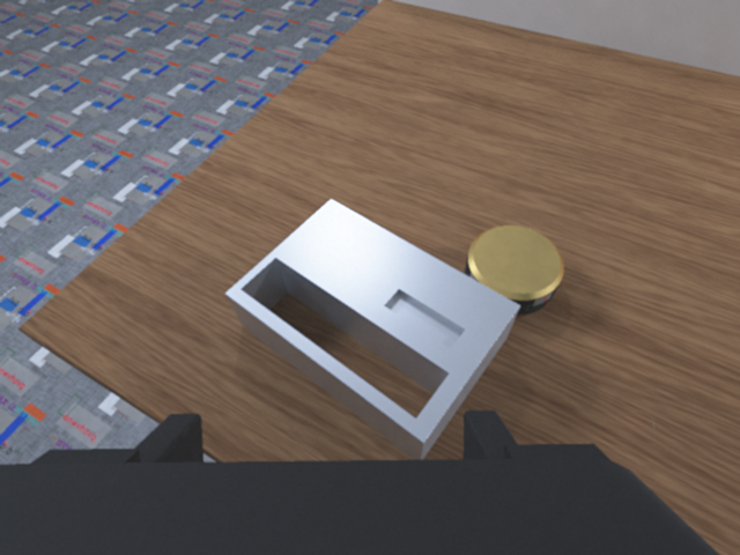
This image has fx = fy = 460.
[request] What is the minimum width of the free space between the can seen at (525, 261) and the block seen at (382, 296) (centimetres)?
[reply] 1.4 cm
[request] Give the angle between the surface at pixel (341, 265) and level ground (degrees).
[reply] 0°
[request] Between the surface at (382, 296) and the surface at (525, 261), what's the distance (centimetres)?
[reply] 13.9 cm
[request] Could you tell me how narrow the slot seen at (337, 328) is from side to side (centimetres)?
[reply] 4.2 cm
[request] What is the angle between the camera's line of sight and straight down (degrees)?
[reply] 35°
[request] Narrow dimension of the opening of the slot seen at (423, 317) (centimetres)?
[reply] 2.0 cm
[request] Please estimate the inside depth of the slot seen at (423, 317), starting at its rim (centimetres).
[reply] 0.6 cm
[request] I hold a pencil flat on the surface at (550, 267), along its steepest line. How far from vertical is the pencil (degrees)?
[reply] 90°
